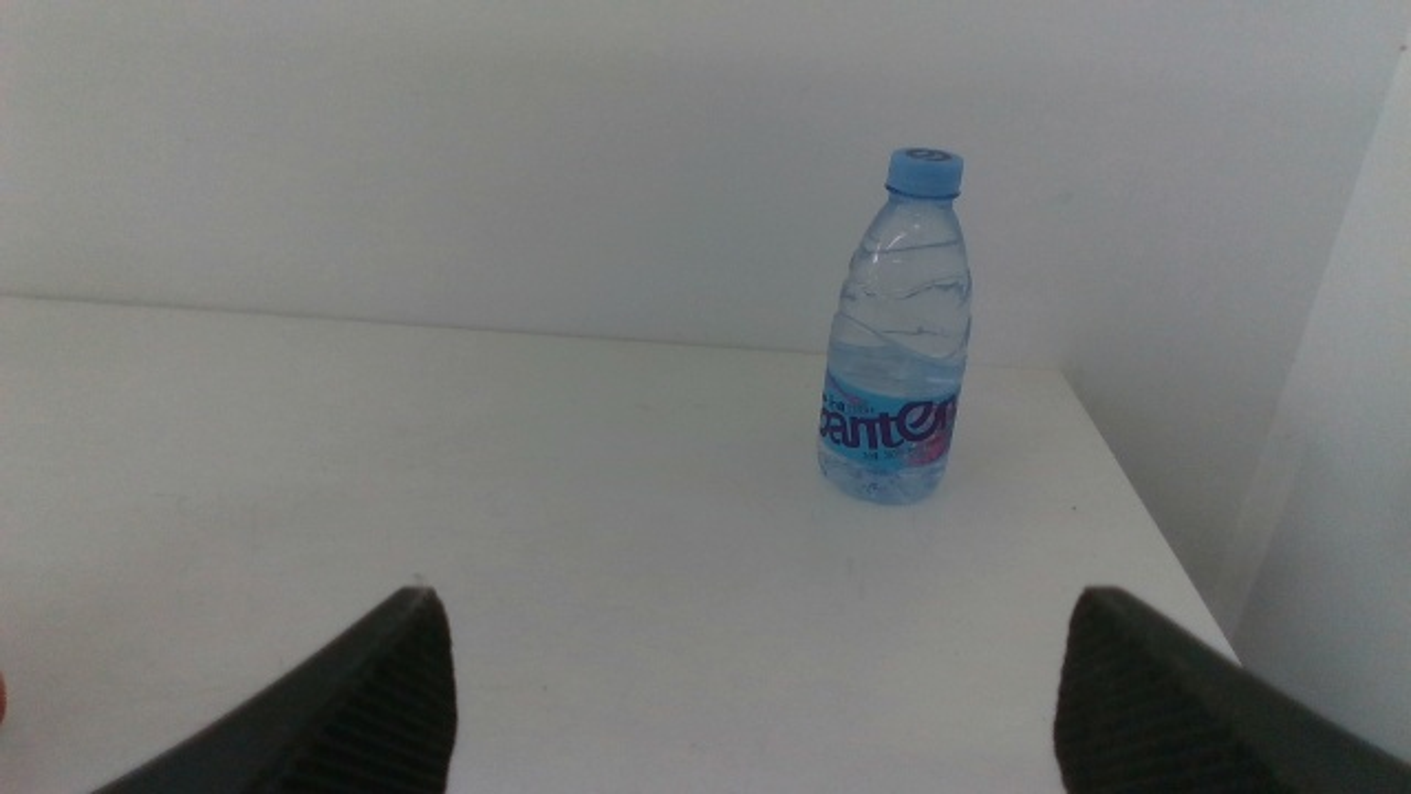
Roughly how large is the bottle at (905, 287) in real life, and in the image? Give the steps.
Actual size ≈ 16.8 cm
Endpoints: (877, 502), (924, 148)
Apparent size = √((924 − 877)² + (502 − 148)²) = 357 px
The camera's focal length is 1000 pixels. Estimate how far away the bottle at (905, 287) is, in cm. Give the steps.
Distance = focal length × actual size ÷ apparent size = 1000 × 16.8 ÷ 357 = 47.1 cm
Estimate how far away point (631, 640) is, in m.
0.394
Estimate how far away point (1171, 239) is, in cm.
60.7
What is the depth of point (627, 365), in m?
0.614
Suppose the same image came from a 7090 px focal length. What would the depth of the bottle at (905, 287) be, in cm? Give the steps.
Distance = focal length × actual size ÷ apparent size = 7090 × 16.8 ÷ 357 = 333.6 cm
